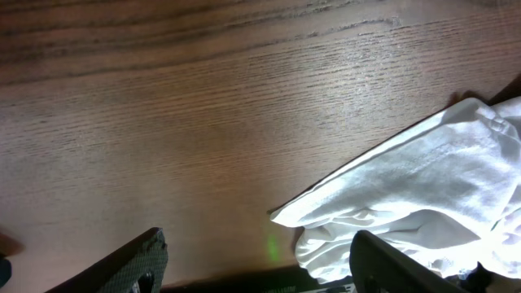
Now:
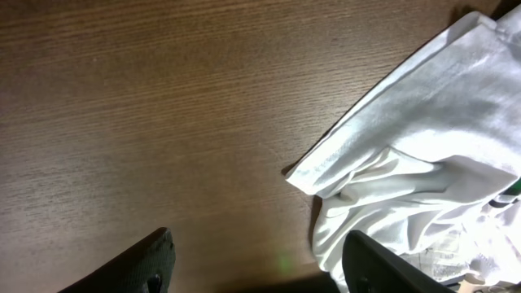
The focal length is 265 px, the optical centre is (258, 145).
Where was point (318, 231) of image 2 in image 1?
[300, 247]
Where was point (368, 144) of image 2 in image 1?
[349, 201]
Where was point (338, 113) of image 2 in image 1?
[322, 174]
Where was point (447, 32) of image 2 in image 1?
[443, 113]
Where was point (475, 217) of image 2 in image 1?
hidden
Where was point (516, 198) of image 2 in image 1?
hidden
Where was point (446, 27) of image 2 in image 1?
[444, 108]
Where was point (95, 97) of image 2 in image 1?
[80, 174]
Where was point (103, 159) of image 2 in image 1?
[98, 212]
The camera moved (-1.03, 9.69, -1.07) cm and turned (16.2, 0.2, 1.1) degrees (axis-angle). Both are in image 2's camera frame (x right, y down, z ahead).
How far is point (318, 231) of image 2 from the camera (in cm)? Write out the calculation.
Match in image 1: (300, 247)
Lens distortion: small
Corrected for the turn = (300, 247) rotated by (-16.2, -0.2, -1.1) degrees = (309, 345)
Disparity in y = 345 − 231 = 114 px
Pixels from centre = 345 − 145 = 200 px
Depth = (focal length × move down − pixels from centre × move ahead) / disparity = (265 × 9.69 − 200 × (-1.07)) / 114 = (2567.85 − (-214)) / 114 = 2781.85 / 114 = 24.4 cm
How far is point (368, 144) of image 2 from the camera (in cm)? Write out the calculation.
Match in image 1: (349, 201)
Lens distortion: small
Corrected for the turn = (349, 201) rotated by (-16.2, -0.2, -1.1) degrees = (360, 284)
Disparity in y = 284 − 144 = 140 px
Pixels from centre = 284 − 145 = 139 px
Depth = (focal length × move down − pixels from centre × move ahead) / disparity = (265 × 9.69 − 139 × (-1.07)) / 140 = (2567.85 − (-148.73)) / 140 = 2716.58 / 140 = 19.4 cm
